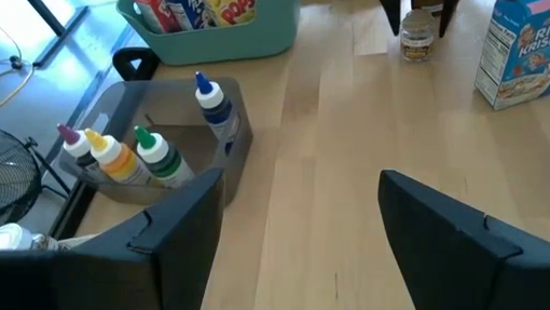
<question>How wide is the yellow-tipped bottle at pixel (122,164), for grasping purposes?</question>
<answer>35 mm</answer>
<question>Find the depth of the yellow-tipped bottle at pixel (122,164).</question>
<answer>374 mm</answer>
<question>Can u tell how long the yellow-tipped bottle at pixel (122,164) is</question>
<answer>87 mm</answer>
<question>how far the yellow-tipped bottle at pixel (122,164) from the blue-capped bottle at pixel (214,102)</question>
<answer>119 mm</answer>
